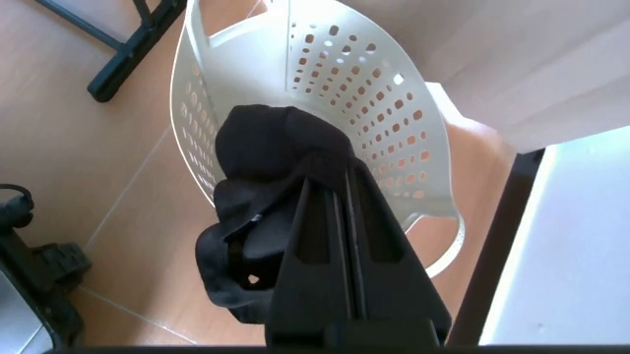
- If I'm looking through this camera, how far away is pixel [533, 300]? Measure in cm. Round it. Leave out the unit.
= 63
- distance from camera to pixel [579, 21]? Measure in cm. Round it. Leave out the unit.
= 52
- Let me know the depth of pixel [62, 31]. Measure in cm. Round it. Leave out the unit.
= 70
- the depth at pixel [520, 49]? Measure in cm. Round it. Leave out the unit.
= 61
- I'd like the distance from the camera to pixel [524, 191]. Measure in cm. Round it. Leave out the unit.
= 80
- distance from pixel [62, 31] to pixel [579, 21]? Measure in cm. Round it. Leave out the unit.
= 101
